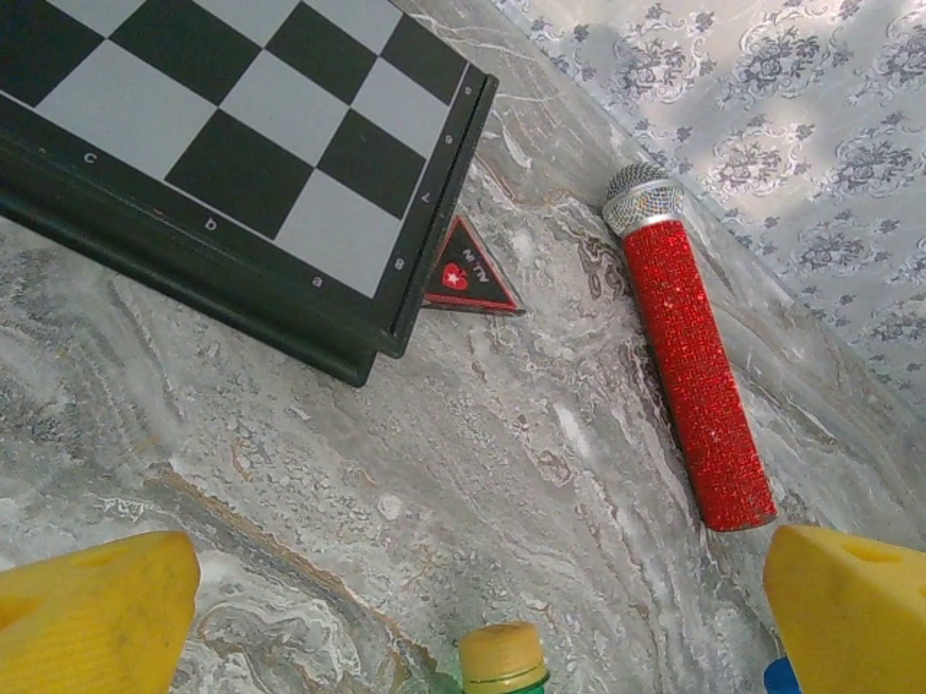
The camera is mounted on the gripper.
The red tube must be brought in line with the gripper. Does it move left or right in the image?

Left

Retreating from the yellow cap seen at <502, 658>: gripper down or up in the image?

Up

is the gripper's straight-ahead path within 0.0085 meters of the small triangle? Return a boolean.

False

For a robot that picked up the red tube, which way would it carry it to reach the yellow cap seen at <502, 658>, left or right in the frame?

Left

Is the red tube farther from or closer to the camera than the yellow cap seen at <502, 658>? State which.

Farther

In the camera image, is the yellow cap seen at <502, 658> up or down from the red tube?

Down

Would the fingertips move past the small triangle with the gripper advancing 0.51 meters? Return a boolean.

True

